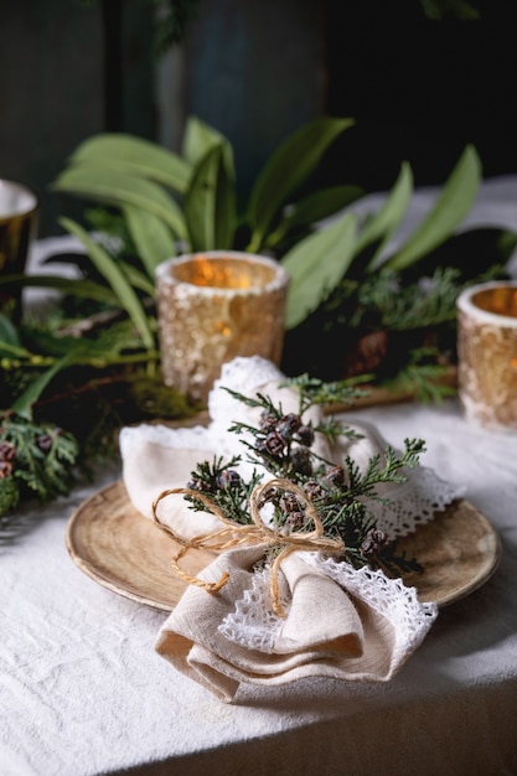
Comparing how far the folded fabric napkin and the gold mercury glass votive holder at pixel (217, 315) are from the camera, the farther is the gold mercury glass votive holder.
As for the spot at pixel (305, 226) and the cedar sprig at pixel (314, 480), the farther away is the spot at pixel (305, 226).
Relative to the camera, the wooden plate at pixel (155, 579) sits at a depth of 80 centimeters.
Looking through the camera, the twine bow is about 78 centimeters away.
Between the spot at pixel (332, 241) and the spot at pixel (352, 532), the one that comes first in depth is the spot at pixel (352, 532).
